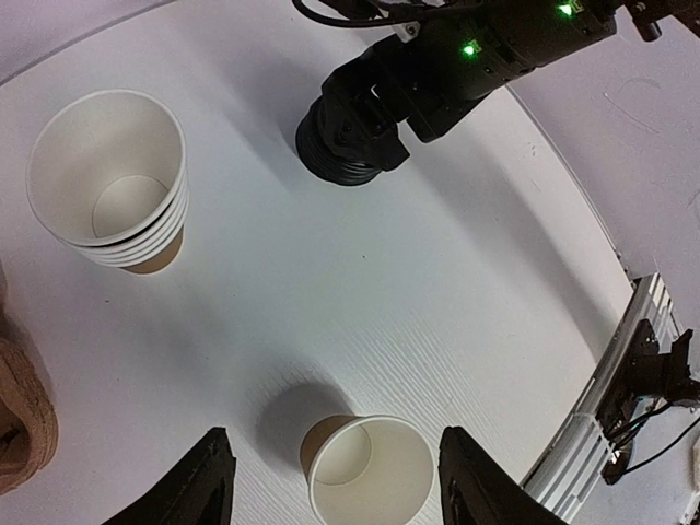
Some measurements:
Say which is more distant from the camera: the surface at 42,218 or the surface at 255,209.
The surface at 255,209

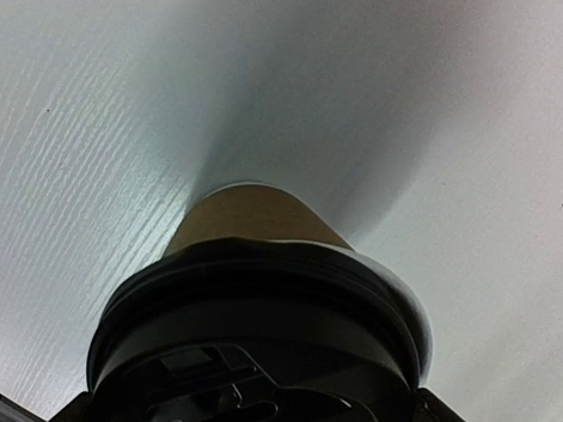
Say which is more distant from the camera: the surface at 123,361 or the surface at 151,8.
The surface at 151,8

